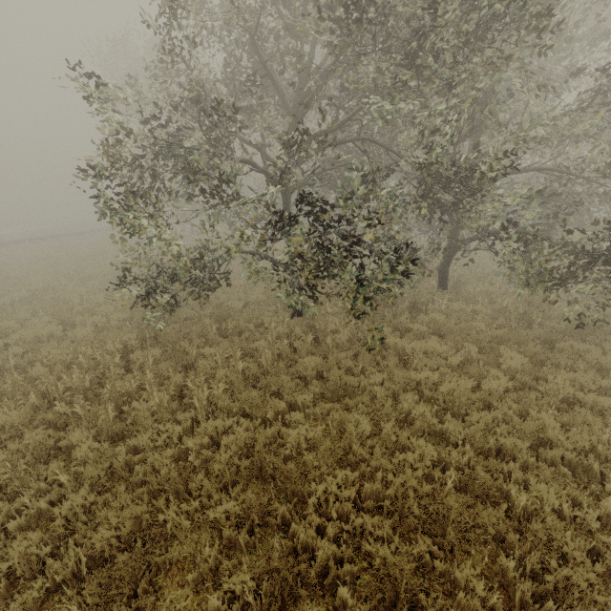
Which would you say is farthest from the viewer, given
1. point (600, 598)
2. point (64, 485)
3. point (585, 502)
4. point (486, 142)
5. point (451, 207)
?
point (451, 207)

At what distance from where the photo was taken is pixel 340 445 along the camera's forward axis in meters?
5.28

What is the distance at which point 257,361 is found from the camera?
818cm

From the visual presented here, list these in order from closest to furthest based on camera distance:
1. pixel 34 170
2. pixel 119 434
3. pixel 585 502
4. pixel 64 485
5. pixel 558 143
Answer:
pixel 585 502
pixel 64 485
pixel 119 434
pixel 558 143
pixel 34 170

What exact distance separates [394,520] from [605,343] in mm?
8324

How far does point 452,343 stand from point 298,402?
5065 mm

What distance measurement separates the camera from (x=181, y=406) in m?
6.82

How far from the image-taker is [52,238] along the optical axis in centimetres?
3281

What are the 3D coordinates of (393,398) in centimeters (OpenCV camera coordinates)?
(202, 213, 700)

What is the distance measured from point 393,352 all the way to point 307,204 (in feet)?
15.5

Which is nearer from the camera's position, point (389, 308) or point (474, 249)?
point (474, 249)

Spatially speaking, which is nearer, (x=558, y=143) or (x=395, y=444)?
(x=395, y=444)

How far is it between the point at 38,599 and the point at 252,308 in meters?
8.98

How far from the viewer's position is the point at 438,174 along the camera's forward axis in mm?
8164

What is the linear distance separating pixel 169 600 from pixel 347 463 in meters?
3.02

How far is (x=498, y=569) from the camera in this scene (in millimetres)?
3680

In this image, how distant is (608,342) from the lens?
838 centimetres

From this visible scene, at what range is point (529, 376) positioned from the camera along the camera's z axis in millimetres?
7008

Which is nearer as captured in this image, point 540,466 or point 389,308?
point 540,466

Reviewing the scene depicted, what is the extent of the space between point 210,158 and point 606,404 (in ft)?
33.5

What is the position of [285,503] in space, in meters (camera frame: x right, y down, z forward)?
(-0.30, 3.04, 4.70)

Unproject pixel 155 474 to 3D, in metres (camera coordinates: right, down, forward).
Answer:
(-2.51, 2.83, 5.11)
